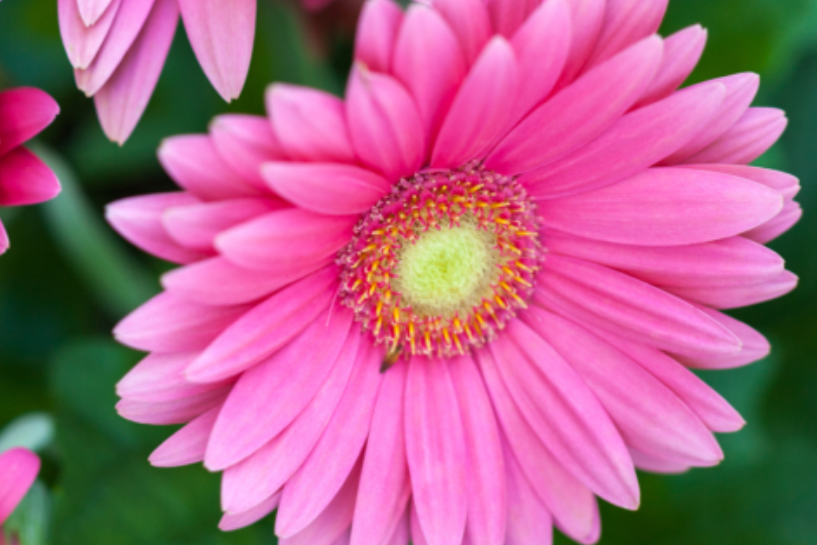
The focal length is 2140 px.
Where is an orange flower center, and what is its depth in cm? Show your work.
Pixel: (441, 262)
Endpoints: (356, 320), (531, 202)
Apparent size = √((531 − 356)² + (320 − 202)²) = 211 px
Real size ≈ 2.3 cm
Distance from the camera = focal length × real size / apparent size = 2140 × 2.3 / 211 = 23.3 cm
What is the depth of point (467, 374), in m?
0.24
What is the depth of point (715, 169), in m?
0.22
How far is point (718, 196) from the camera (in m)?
0.22
